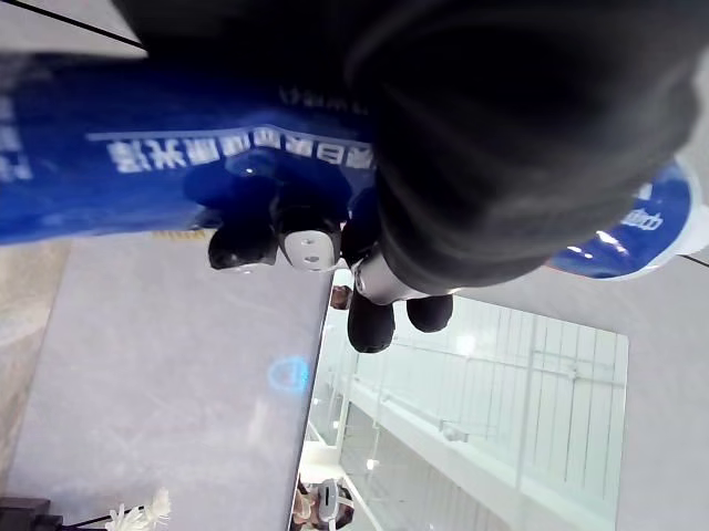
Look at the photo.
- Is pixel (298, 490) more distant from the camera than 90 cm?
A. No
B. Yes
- A. No
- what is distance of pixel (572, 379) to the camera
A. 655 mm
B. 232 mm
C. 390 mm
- A. 655 mm
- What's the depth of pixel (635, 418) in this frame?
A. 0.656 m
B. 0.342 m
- A. 0.656 m
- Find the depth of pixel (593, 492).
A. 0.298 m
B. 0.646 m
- B. 0.646 m
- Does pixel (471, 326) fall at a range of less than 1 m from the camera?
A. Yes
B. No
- A. Yes
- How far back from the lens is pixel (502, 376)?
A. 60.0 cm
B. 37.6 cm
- A. 60.0 cm
